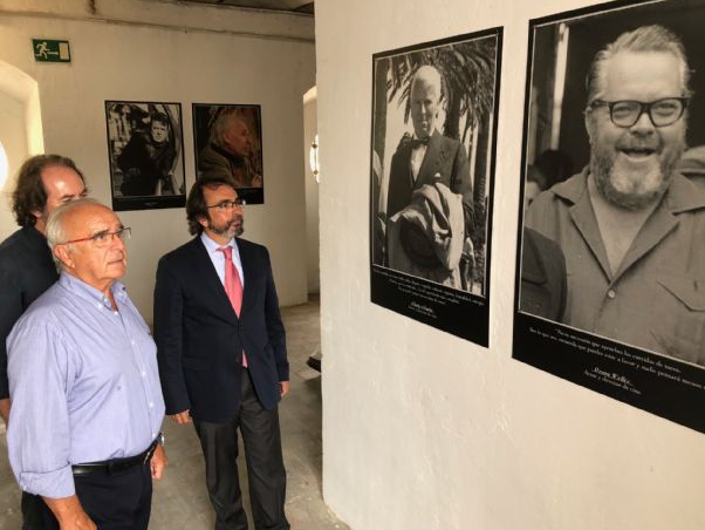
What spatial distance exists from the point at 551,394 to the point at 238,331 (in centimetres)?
136

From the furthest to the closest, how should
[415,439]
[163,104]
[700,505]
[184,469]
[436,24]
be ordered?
[163,104] → [184,469] → [415,439] → [436,24] → [700,505]

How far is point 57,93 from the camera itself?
571cm

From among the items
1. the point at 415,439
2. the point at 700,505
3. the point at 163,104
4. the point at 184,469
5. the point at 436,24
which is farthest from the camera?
the point at 163,104

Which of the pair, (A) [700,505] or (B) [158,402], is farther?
(B) [158,402]

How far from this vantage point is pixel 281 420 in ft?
14.4

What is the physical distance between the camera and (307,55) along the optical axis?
6.95 meters

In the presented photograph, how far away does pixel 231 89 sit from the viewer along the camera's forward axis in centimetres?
657

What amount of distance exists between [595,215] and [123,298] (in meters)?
1.58

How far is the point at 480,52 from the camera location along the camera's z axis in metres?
1.85

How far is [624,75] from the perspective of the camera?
4.64ft

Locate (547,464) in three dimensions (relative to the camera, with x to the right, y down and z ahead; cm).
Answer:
(61, 63, 180)

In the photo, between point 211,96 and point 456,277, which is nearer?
point 456,277

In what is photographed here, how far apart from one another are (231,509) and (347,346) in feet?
3.18

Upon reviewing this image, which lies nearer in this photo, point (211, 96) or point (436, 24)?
point (436, 24)

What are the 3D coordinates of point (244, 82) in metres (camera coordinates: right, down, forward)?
(-1.24, -2.09, 6.63)

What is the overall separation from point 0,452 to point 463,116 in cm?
389

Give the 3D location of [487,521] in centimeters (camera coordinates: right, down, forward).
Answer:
(49, 93, 207)

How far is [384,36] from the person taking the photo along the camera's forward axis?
7.52 feet

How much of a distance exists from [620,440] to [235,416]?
1665 millimetres

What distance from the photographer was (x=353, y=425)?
2837mm

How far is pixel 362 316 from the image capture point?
2.64m

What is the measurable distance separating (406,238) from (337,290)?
2.12 ft
